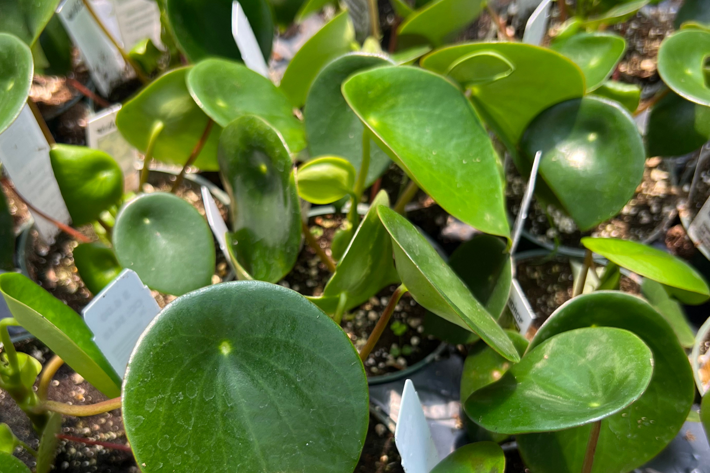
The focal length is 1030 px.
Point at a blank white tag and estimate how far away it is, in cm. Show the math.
Position in the image: (32, 170)
Edge pixels: (15, 120), (54, 239)
Size in pixels = √((54 - 15)² + (239 - 120)²) = 125 px
True size ≈ 5.3 cm
Distance = focal length × true size / size in pixels = 1030 × 5.3 / 125 = 43.7 cm
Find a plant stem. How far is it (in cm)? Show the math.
Position in the image: (382, 322)
Edge pixels: (363, 363), (403, 284)
Size in pixels = √((403 - 363)² + (363 - 284)²) = 89 px
True size ≈ 3.2 cm
Distance = focal length × true size / size in pixels = 1030 × 3.2 / 89 = 37.0 cm
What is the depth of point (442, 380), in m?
0.450
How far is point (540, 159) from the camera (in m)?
0.414
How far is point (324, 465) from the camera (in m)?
0.323
